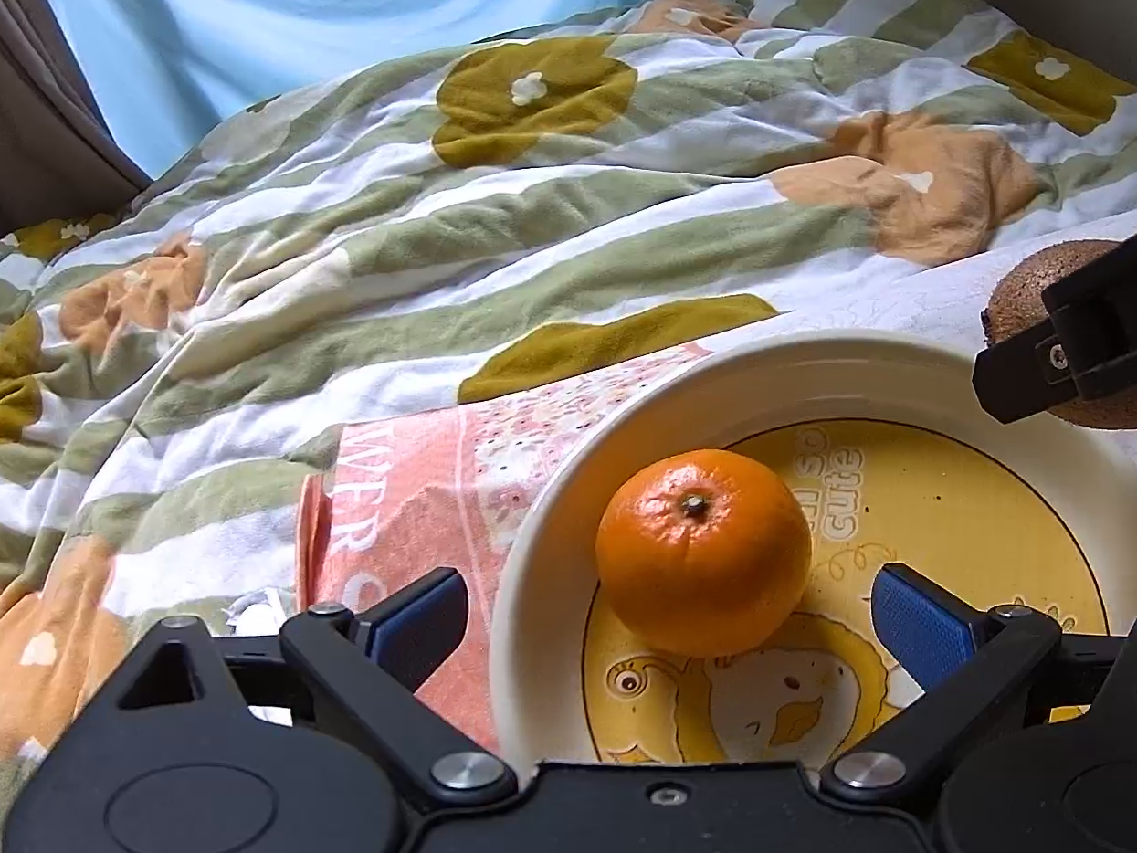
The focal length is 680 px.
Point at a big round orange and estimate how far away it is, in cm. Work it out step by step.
Pixel: (702, 551)
Endpoints: (595, 553), (809, 553)
Span in the image = 809 - 595 = 214 px
Real span: about 5.6 cm
Distance = focal length * real span / span in the image = 680 * 5.6 / 214 = 17.8 cm
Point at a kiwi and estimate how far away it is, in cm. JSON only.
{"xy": [1022, 303], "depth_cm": 14.4}
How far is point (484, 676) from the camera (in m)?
0.196
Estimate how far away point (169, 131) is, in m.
1.017
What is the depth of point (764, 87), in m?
0.683
